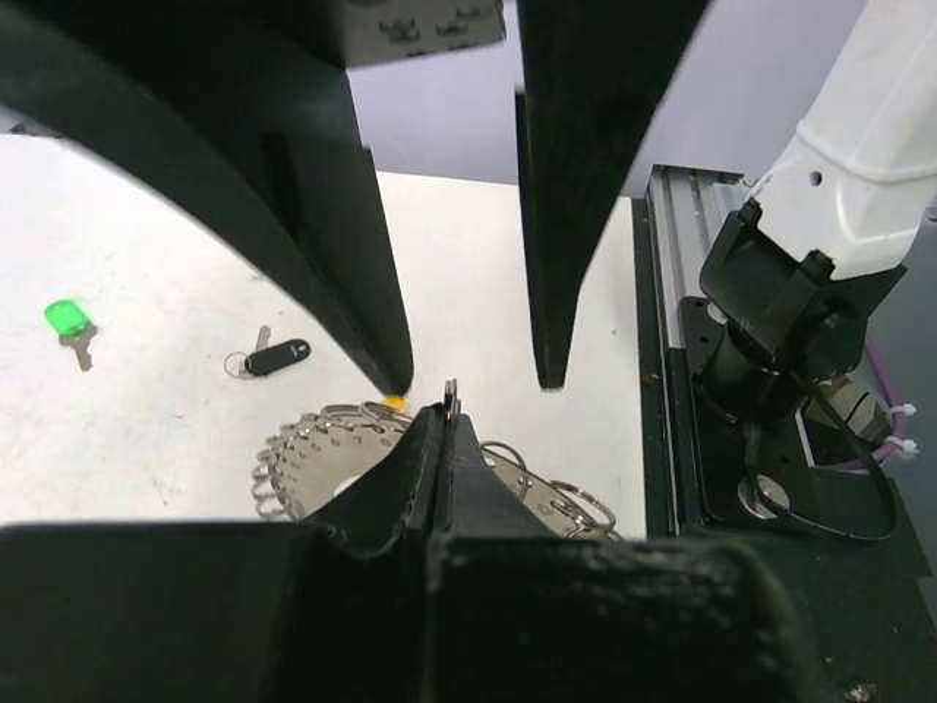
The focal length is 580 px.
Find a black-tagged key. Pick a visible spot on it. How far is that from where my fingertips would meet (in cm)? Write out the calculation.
Where the fingertips would meet: at (446, 424), depth ≈ 14.9 cm
Black-tagged key: at (281, 355), depth ≈ 42.3 cm
Ahead = object depth - fingertip depth = 42.3 - 14.9 = 27.4 cm
Right of the fingertips ≈ -13.0 cm
Down from the fingertips ≈ -1.9 cm
Straight-line distance = √(ahead² + right² + down²) = √(27.4² + (-13.0)² + (-1.9)²) = 30.4 cm
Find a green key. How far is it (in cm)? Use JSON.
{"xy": [66, 318], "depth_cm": 44.4}
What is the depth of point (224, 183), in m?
0.085
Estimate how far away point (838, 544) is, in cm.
33.6
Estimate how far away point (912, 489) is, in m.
0.365
